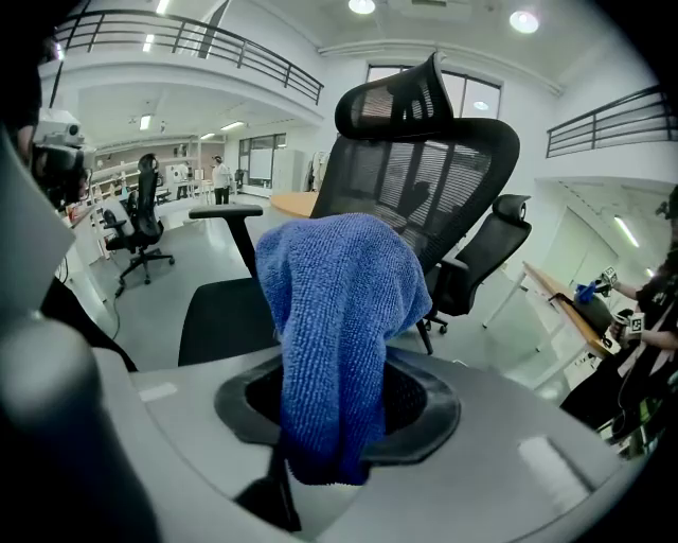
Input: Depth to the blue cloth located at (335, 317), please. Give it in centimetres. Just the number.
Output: 6.8
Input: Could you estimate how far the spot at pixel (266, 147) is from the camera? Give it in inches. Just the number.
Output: 181.4
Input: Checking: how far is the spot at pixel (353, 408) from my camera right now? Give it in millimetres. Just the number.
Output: 64
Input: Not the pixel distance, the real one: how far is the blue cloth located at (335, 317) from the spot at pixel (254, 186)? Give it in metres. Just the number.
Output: 6.822
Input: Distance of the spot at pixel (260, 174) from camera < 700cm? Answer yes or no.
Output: yes
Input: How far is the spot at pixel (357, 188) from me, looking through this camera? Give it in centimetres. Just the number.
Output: 35.3
